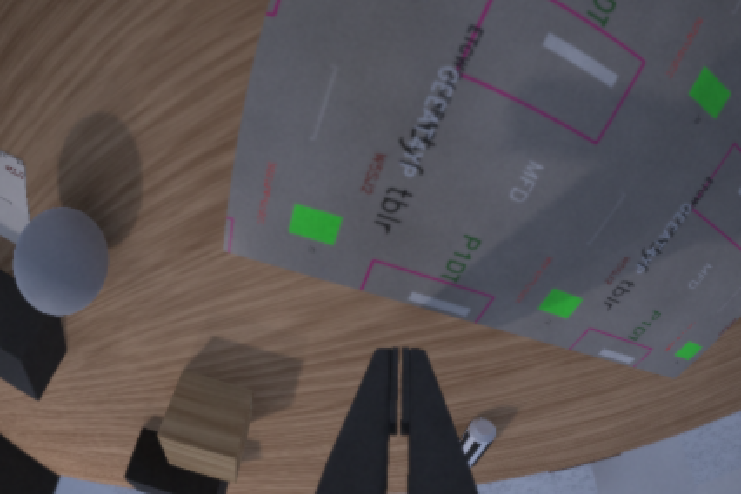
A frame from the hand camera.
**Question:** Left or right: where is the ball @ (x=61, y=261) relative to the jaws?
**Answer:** Left.

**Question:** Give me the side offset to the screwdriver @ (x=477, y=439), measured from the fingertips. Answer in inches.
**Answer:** Right 1.7 inches.

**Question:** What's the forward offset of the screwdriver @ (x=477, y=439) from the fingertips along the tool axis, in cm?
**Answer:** 0.7 centimetres.

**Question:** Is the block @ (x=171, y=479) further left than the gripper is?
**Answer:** Yes.

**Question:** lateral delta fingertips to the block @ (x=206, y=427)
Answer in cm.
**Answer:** Left 9.9 centimetres.

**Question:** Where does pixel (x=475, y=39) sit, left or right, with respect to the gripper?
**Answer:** Right.

